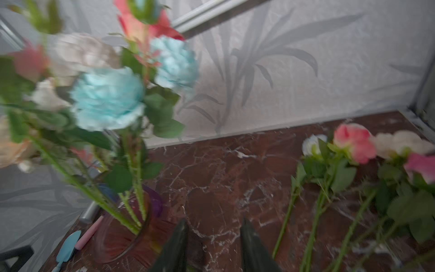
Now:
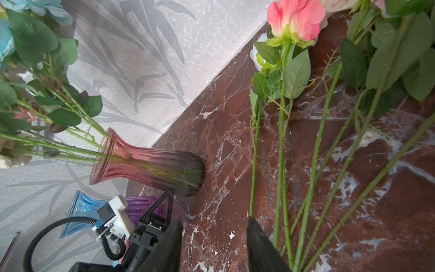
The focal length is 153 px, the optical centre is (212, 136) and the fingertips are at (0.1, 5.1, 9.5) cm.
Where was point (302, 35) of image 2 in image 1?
[354, 156]
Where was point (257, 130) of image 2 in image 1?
[295, 197]
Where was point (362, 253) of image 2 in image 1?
out of view
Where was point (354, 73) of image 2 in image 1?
[382, 202]
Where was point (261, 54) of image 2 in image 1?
[320, 149]
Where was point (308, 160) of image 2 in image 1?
[331, 240]
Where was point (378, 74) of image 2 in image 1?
[397, 212]
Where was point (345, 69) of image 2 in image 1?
[377, 196]
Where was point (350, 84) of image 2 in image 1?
[377, 206]
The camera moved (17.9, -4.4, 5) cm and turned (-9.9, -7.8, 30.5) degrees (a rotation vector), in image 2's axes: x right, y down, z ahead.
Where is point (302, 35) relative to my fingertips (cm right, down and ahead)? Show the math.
In image 1: (354, 156)
Lens distortion: small
Without the rotation = (354, 156) rotated by (9.9, 7.8, -30.5) degrees = (385, 36)
Parallax in x = 385 - 302 = 83 px
Pixels from centre = 385 - 212 = 173 px
Depth = (focal length × move right - pixels from centre × move ahead) / parallax = (153 × 17.9 - 173 × 5) / 83 = (2738.7 - 865) / 83 = 1873.7 / 83 = 22.6 cm
Right of the camera ≈ 13.3 cm
Down from the camera ≈ -14.1 cm
Offset = (right, down, depth) - fingertips = (13.3, -14.1, 22.6) - (0.1, 5.1, 9.5) = (13.2, -19.2, 13.1) cm
Is that point where the fingertips would close? no
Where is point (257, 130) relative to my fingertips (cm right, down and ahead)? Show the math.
In image 1: (295, 197)
Lens distortion: small
Without the rotation = (295, 197) rotated by (9.9, 7.8, -30.5) degrees = (335, 115)
Parallax in x = 335 - 257 = 78 px
Pixels from centre = 335 - 212 = 123 px
Depth = (focal length × move right - pixels from centre × move ahead) / parallax = (153 × 17.9 - 123 × 5) / 78 = (2738.7 - 615) / 78 = 2123.7 / 78 = 27.2 cm
Right of the camera = (x - centre x) × depth / focal length = (257 - 212) × 27.2 / 153 = 8.0 cm
Down from the camera = (y - centre y) × depth / focal length = (130 - 136) × 27.2 / 153 = -1.1 cm
Offset = (right, down, depth) - fingertips = (8.0, -1.1, 27.2) - (0.1, 5.1, 9.5) = (7.9, -6.2, 17.7) cm
Is that point where the fingertips would close? no
